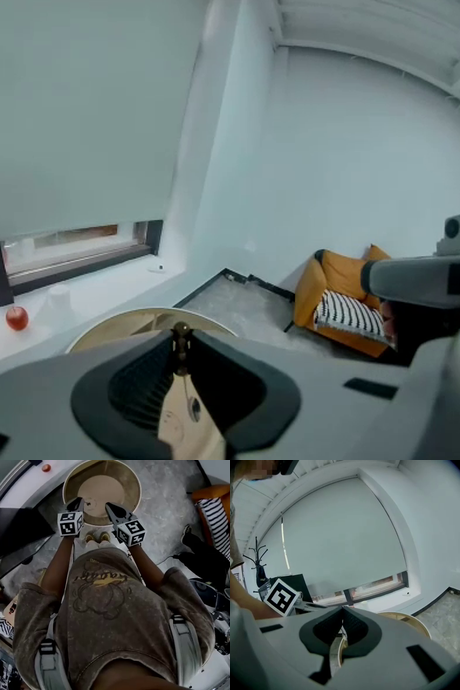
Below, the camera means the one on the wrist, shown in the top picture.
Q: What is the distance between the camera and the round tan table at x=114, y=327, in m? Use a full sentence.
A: The round tan table at x=114, y=327 lies at roughly 0.458 metres from the camera.
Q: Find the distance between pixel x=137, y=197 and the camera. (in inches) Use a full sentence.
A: The estimated depth of pixel x=137, y=197 from the camera is 30.3 inches.
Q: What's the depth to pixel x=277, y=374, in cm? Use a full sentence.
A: Along the camera's viewing axis, pixel x=277, y=374 is 5.3 centimetres out.
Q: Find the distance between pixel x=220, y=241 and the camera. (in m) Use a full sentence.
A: Seen from the camera, pixel x=220, y=241 lies at a depth of 1.485 metres.
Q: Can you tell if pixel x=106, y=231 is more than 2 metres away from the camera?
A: No
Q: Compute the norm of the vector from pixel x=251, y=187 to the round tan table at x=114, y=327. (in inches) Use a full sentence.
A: The real-world distance between pixel x=251, y=187 and the round tan table at x=114, y=327 is approximately 65.6 inches.
